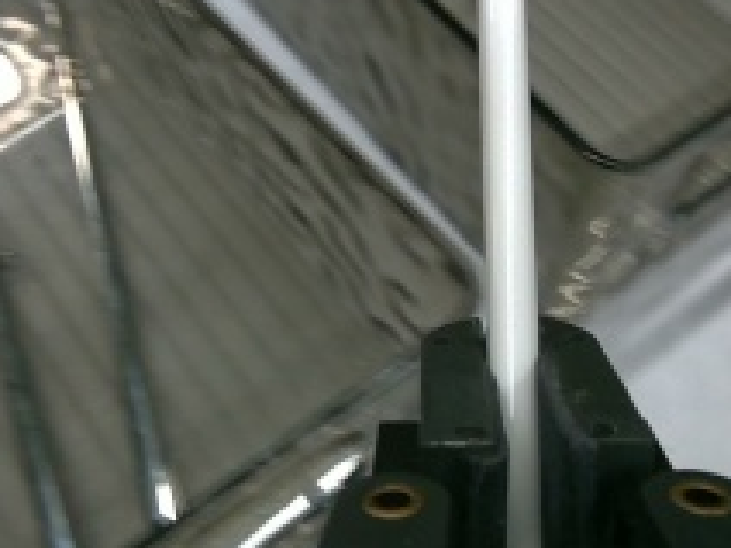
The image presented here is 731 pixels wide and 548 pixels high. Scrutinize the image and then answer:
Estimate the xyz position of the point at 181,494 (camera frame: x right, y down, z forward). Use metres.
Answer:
(-0.049, 0.059, 0.201)

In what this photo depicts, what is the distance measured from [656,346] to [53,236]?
0.192m

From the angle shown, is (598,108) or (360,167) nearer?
(360,167)

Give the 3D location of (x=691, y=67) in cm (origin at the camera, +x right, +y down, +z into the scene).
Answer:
(12.4, -7.8, 27.8)

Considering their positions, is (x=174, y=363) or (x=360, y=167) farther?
(x=174, y=363)

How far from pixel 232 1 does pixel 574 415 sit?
27.0cm

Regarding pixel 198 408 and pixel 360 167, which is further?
pixel 198 408

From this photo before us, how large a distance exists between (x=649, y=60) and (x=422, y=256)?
6.76 inches

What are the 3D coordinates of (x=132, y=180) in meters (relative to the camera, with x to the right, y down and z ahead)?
(-0.076, -0.030, 0.259)

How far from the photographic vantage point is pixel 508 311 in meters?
0.094

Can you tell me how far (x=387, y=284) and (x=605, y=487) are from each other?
0.120 meters

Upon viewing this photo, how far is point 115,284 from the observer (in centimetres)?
23.8

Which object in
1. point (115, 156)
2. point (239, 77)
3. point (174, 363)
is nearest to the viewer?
point (239, 77)

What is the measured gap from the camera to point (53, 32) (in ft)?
0.975

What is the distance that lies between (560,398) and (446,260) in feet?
0.231

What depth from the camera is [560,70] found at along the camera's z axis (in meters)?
0.279

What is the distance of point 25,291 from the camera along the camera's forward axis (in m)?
0.238

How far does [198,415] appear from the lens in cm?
21.3

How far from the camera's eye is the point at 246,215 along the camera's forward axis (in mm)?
249

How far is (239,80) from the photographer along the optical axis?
19.7 centimetres

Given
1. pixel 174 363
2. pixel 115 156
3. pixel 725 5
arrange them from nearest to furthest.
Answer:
pixel 174 363 < pixel 115 156 < pixel 725 5

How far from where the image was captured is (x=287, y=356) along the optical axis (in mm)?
221
